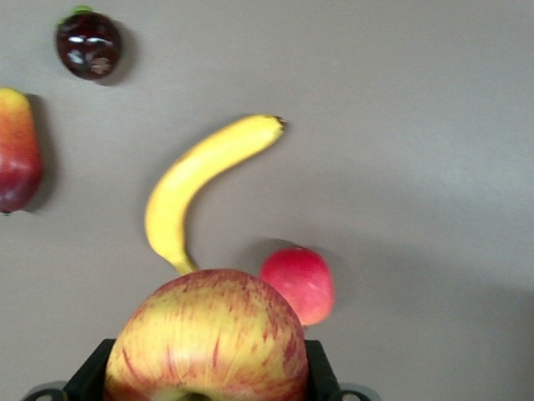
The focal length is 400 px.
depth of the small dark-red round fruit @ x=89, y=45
approximately 35.8 cm
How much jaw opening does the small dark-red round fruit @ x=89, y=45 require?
approximately 5.8 cm
